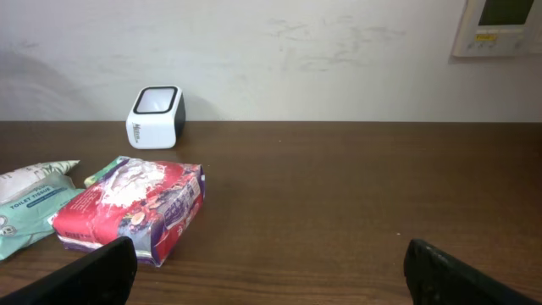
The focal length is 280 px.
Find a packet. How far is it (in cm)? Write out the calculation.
Pixel: (27, 211)
Endpoints: (21, 190), (47, 235)
Apparent size = √((47 − 21)² + (235 − 190)²) = 52 px
Physical size ≈ 6.2 cm
Depth = focal length × physical size / apparent size = 280 × 6.2 / 52 = 33.4 cm
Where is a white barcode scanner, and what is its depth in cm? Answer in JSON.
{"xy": [157, 117], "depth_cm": 50.2}
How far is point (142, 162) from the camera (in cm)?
36.4
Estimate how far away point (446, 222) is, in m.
0.34
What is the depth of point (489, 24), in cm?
50.9
